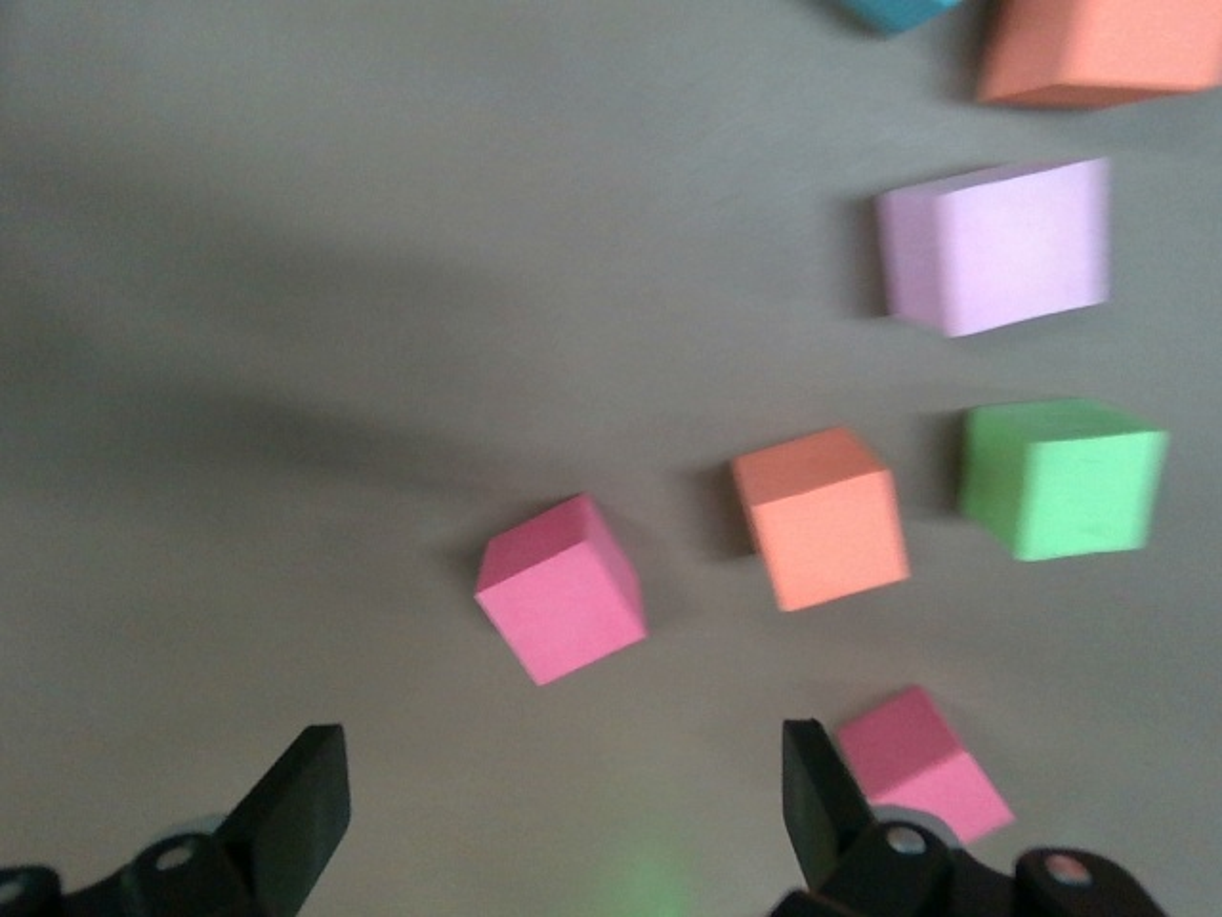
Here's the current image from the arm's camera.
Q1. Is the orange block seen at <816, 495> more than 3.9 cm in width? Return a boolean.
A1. true

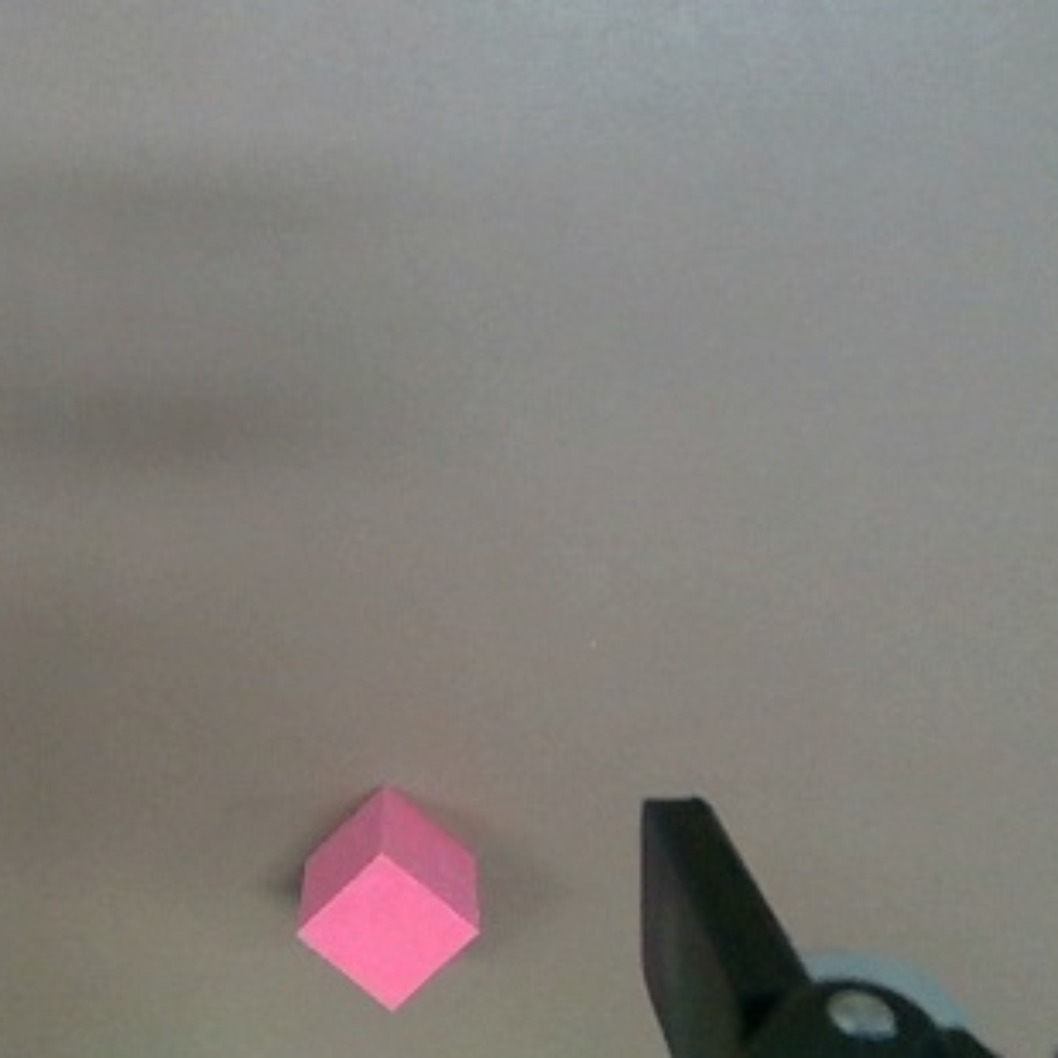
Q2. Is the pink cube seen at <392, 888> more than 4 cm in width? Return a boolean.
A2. true

